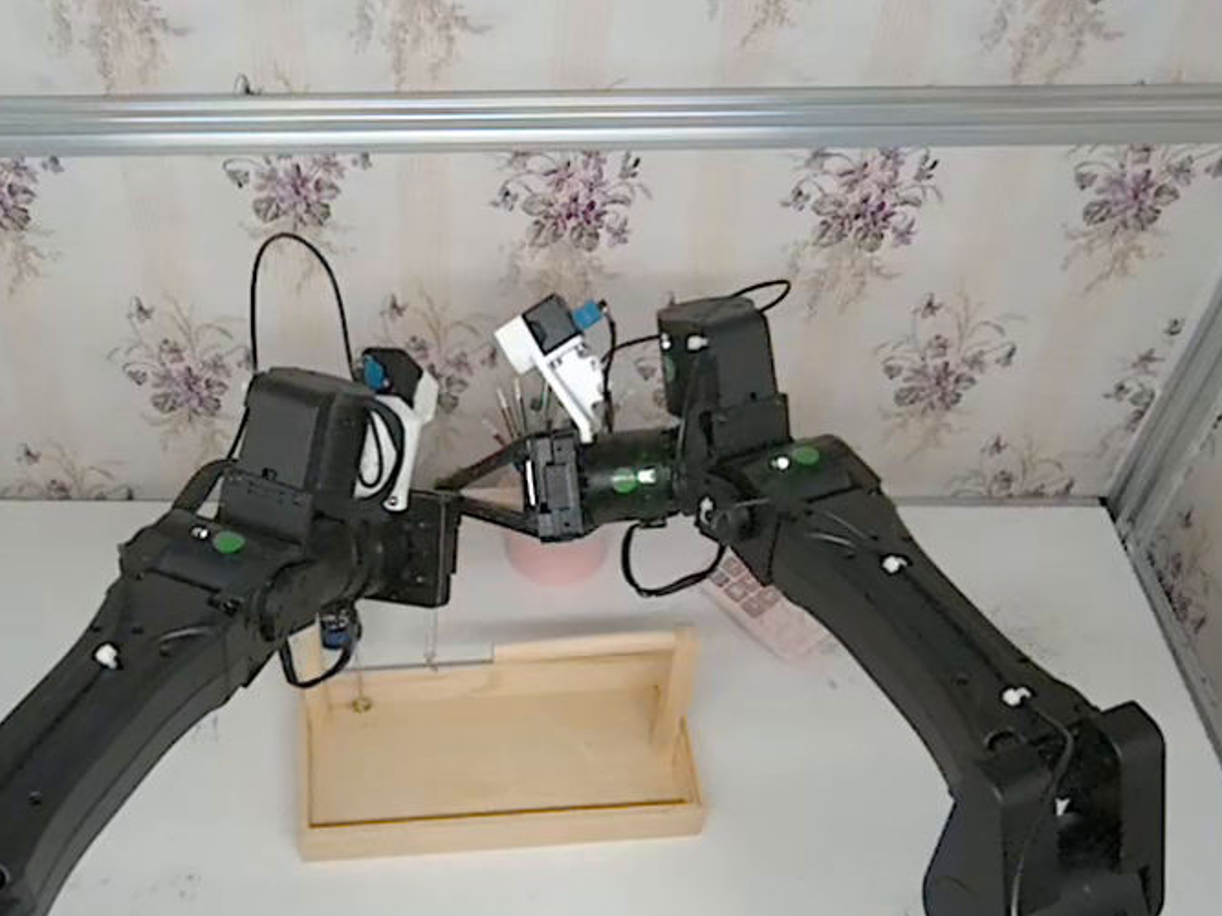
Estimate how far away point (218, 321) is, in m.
1.13
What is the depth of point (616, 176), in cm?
104.1
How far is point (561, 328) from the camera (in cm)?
81.4
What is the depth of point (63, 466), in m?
1.23
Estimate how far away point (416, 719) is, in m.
1.07
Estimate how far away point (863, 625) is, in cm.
66.7
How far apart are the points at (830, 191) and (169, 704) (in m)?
0.74
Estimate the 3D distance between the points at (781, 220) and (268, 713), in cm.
56.8
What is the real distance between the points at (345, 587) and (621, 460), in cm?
19.4
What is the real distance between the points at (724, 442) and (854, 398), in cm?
49.9
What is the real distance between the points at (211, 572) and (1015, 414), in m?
0.86
